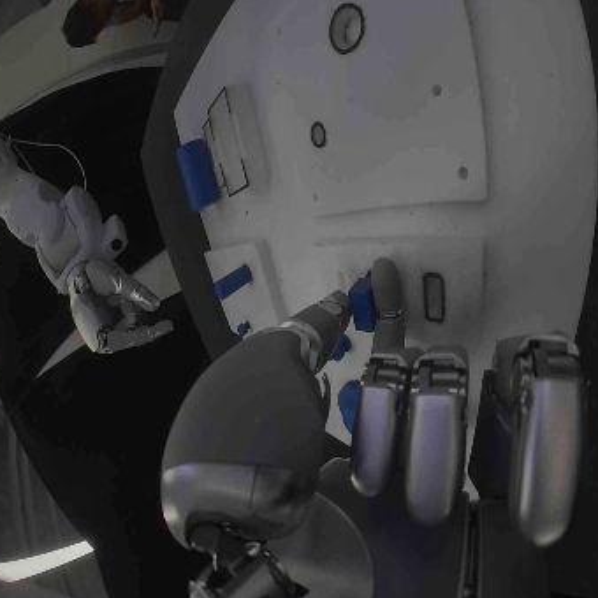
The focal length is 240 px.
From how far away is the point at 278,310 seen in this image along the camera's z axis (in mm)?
243

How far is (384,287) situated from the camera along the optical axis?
119 mm

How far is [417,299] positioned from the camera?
122 millimetres

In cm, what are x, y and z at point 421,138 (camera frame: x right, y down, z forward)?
(5.2, -5.9, 8.9)

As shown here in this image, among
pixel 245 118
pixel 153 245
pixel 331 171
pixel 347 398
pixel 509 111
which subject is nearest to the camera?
pixel 509 111

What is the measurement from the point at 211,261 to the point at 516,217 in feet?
1.062

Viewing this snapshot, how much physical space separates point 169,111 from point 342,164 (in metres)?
0.354

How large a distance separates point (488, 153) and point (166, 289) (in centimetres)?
166.2

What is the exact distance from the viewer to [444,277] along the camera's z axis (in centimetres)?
10.5

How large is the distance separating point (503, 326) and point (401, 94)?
107 mm

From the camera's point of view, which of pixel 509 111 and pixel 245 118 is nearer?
pixel 509 111

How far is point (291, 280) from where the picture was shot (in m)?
0.221

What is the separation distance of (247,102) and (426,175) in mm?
147

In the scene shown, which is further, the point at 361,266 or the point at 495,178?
the point at 361,266

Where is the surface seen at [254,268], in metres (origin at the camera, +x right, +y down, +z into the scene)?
(-0.045, -0.025, 0.237)

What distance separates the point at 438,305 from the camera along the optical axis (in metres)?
0.113

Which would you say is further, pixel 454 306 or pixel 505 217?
pixel 454 306

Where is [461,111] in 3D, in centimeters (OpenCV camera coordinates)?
(6.2, -6.4, 7.2)

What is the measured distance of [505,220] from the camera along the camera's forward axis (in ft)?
0.258

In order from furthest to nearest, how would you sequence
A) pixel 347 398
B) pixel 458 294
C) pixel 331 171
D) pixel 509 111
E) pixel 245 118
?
pixel 347 398
pixel 245 118
pixel 331 171
pixel 458 294
pixel 509 111

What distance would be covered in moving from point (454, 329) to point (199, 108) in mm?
296

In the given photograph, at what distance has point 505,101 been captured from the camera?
61mm

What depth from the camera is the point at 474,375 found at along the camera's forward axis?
0.379ft
